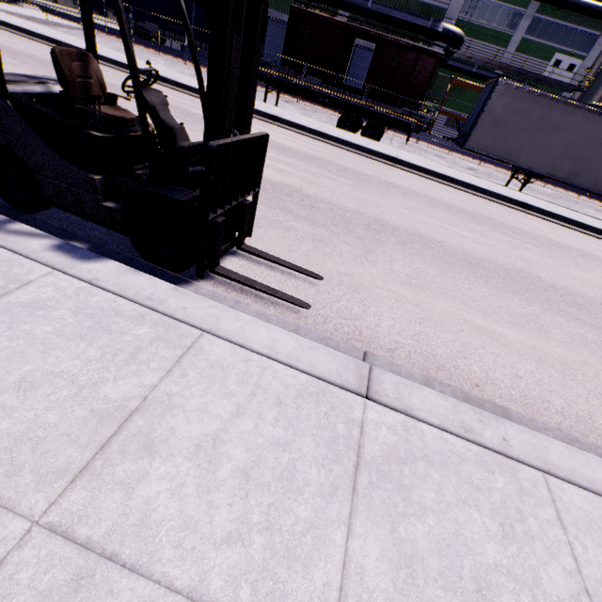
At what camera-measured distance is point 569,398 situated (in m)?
3.15

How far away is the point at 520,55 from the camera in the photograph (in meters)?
34.0

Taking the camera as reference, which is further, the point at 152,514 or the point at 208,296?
the point at 208,296

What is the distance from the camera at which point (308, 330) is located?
2801 mm

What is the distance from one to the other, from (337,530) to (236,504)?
50 centimetres

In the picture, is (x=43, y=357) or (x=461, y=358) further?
(x=461, y=358)

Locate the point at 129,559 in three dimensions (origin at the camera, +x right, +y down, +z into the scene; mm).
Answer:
(-676, 1016, 1185)

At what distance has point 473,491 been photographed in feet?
5.83

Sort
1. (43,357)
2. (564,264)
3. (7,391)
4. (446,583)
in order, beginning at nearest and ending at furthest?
1. (446,583)
2. (7,391)
3. (43,357)
4. (564,264)

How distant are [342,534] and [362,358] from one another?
145cm

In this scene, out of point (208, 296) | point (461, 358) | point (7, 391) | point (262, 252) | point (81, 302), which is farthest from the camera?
point (262, 252)

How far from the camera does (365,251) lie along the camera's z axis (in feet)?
15.4

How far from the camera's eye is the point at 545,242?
325 inches

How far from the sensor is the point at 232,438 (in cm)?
165

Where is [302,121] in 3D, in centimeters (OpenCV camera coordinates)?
(6, -749, 1258)

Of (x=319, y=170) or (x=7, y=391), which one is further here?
(x=319, y=170)

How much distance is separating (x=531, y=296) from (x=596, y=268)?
4401 millimetres

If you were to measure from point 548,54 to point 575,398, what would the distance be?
48.1 meters

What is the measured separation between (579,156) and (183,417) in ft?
60.9

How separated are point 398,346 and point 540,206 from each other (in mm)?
12063

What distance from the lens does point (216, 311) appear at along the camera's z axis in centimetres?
236

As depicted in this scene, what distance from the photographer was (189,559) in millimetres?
1229

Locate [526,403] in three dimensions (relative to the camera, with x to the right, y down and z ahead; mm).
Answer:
(2181, 988, 2914)
